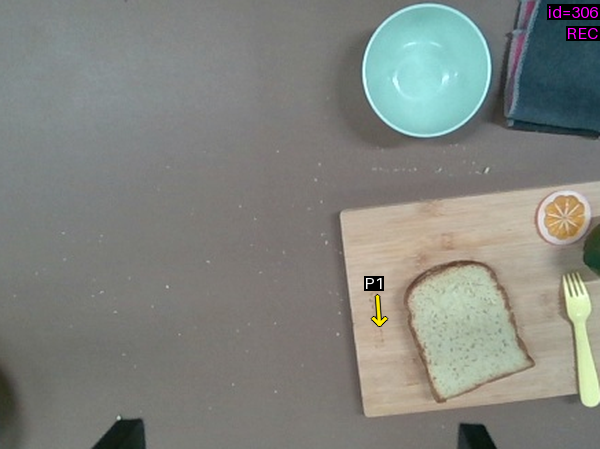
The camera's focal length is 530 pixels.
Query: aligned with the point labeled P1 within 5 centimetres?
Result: no
